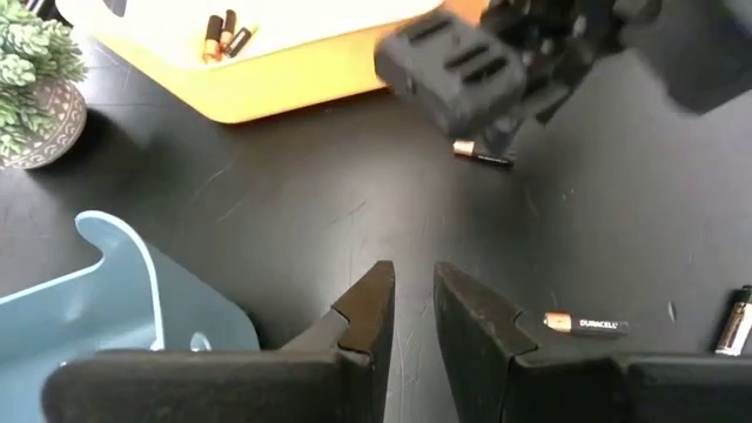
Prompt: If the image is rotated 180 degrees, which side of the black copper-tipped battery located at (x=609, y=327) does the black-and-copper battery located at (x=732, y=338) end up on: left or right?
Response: Left.

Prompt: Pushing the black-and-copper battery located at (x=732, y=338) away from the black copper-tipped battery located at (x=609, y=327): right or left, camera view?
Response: Right.

